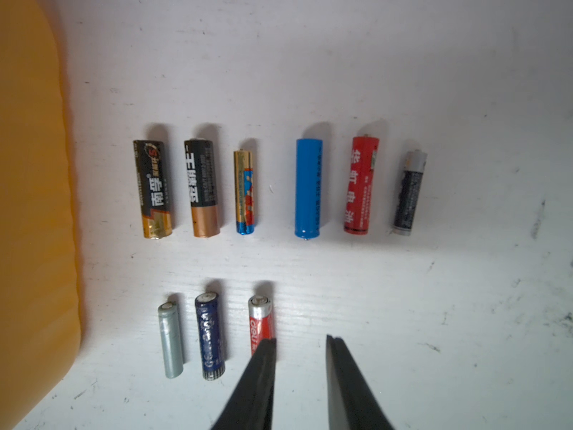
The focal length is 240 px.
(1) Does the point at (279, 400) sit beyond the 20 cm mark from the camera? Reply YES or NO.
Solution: NO
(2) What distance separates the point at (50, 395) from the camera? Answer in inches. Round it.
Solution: Approx. 7 in
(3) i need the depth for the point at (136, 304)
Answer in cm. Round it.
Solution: Approx. 15 cm
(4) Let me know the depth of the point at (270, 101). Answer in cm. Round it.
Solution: Approx. 13 cm
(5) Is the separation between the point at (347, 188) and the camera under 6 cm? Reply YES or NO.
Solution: NO
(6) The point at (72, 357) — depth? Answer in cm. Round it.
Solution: Approx. 15 cm
